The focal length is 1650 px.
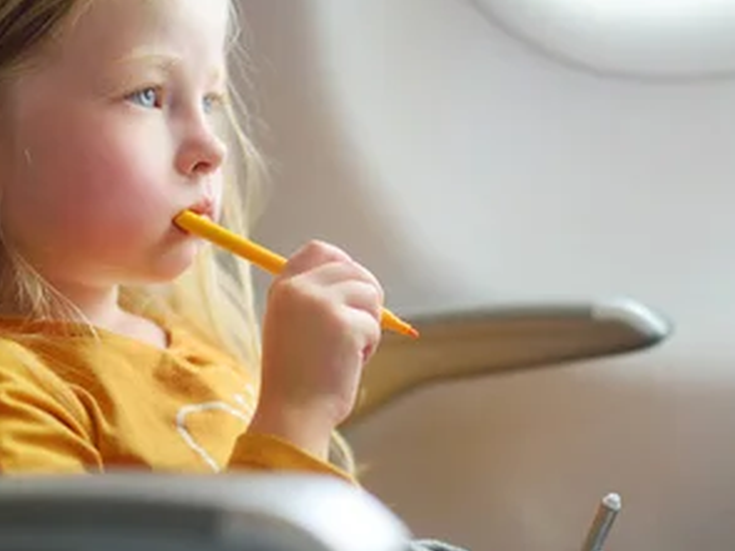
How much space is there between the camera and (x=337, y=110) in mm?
1616

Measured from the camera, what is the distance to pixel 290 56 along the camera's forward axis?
1.62 metres

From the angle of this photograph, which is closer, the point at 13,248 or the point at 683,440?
the point at 13,248

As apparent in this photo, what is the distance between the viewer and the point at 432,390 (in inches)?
65.6

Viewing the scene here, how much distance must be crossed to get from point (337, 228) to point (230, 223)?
0.27 metres

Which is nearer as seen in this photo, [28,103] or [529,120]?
[28,103]

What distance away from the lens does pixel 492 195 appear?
5.35ft

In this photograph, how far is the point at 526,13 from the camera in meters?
1.55

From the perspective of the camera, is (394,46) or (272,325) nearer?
(272,325)

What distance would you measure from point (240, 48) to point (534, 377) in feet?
1.43

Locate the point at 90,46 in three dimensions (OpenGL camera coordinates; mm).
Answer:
(-179, 148, -1064)

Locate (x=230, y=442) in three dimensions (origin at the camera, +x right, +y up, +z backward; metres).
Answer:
(-0.09, -0.11, -1.12)

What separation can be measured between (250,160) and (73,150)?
0.49 meters

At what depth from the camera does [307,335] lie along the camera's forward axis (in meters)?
0.98

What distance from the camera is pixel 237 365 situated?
1257mm

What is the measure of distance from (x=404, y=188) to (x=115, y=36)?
597 millimetres

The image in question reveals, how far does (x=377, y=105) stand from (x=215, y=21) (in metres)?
0.51

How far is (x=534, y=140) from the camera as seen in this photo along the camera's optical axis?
160cm

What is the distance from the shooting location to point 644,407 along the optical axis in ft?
5.31

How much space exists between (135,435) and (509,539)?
72 cm

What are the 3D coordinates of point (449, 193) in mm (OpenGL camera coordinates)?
(81, 81, -1632)
